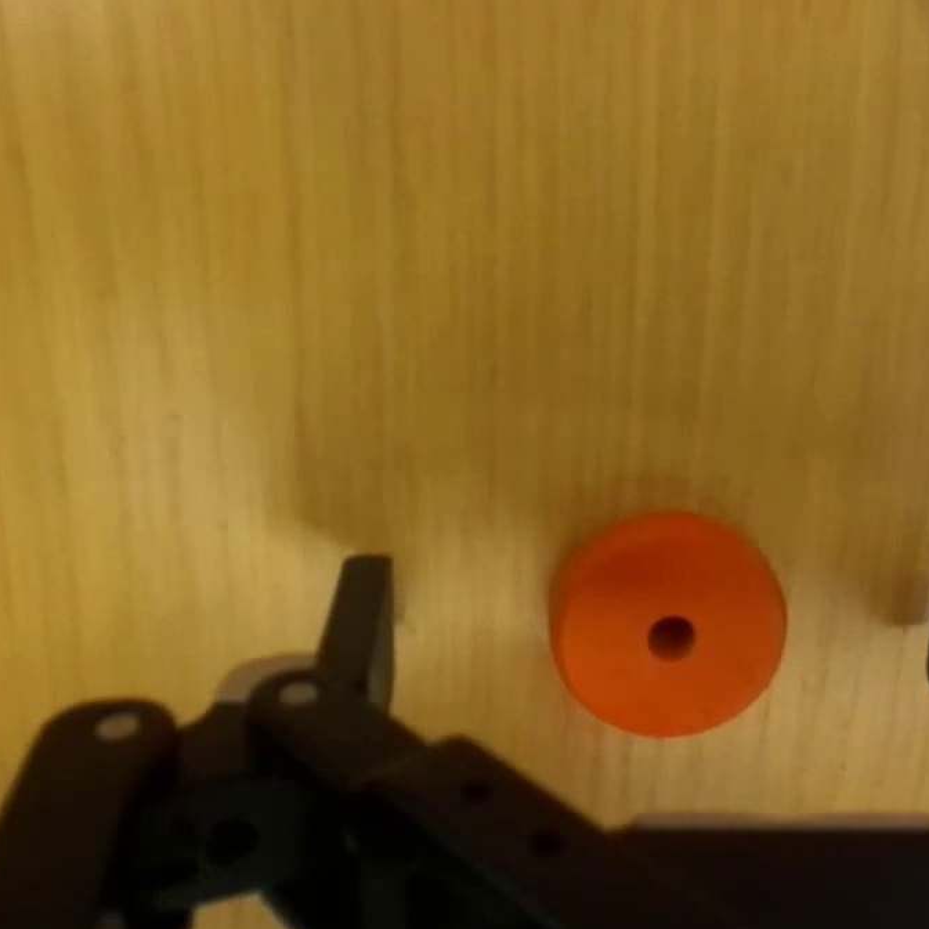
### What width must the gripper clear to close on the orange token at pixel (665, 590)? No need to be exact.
It's about 0.04 meters across.

